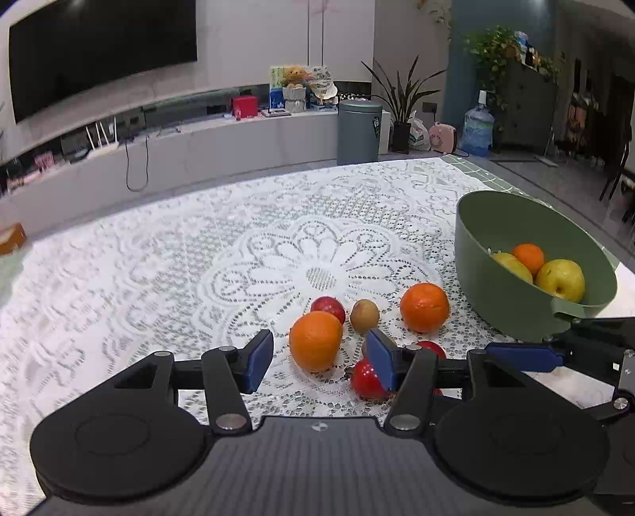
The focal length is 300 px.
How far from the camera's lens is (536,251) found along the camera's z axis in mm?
277

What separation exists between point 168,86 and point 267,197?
1506mm

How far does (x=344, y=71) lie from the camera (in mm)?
1706

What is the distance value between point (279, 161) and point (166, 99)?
818 mm

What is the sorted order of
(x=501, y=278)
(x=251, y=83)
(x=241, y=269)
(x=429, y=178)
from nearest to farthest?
(x=501, y=278) → (x=241, y=269) → (x=429, y=178) → (x=251, y=83)

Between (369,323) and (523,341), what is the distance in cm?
15.0

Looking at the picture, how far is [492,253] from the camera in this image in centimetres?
33.3

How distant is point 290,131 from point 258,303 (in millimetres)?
1539

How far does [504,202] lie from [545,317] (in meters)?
0.183

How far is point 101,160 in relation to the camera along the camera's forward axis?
1192 millimetres

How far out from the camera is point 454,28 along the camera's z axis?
5.463 ft

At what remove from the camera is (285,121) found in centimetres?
153.7

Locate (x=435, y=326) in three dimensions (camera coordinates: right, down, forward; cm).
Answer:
(9.9, 5.3, 23.3)

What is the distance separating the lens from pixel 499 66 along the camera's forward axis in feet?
5.935

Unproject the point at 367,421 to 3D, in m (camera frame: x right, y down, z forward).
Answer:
(0.011, 0.036, 0.060)

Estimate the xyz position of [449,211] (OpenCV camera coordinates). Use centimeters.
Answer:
(20.7, -8.4, 42.9)

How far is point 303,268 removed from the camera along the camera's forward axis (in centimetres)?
31.3

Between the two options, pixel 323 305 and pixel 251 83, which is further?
pixel 251 83

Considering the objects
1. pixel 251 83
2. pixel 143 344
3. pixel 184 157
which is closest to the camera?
pixel 143 344

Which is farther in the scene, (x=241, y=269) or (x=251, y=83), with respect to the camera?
(x=251, y=83)

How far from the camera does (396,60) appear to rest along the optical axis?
5.757 ft

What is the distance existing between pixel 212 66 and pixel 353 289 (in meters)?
1.733

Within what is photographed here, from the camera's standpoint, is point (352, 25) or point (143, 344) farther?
point (352, 25)
